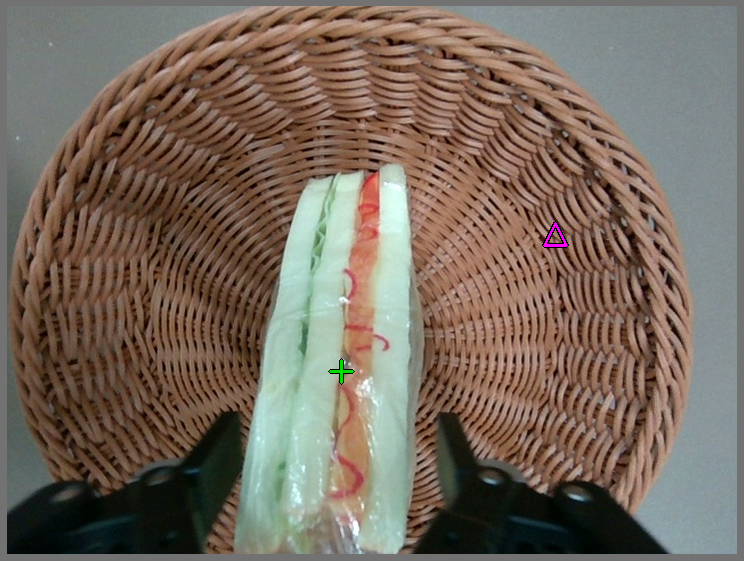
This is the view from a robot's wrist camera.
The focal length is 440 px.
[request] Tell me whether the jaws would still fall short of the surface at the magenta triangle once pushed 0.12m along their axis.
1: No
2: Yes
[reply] 1
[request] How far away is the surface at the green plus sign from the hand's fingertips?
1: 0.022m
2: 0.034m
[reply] 2
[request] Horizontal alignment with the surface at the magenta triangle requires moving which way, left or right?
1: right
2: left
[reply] 1
